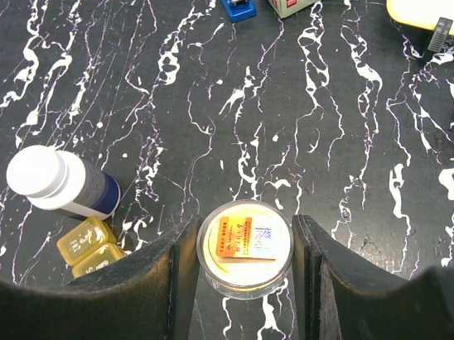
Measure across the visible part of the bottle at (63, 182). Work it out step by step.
Real size ≈ 4.8 cm
Opposite edges: (56, 211), (72, 153)
Size in pixels = √((72 - 56)² + (211 - 153)²) = 60 px
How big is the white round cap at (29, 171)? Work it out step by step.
Real size ≈ 4.1 cm
Opposite edges: (7, 171), (65, 171)
Size in pixels = 65 - 7 = 58 px
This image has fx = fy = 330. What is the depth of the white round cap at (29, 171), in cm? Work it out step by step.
Depth = focal length · real size / size in pixels = 330 · 4.1 / 58 = 23.3 cm
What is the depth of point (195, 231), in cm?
13.2
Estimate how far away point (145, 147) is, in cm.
33.4
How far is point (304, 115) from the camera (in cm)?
33.1
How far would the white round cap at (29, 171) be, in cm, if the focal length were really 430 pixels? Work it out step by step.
Depth = focal length · real size / size in pixels = 430 · 4.1 / 58 = 30.4 cm
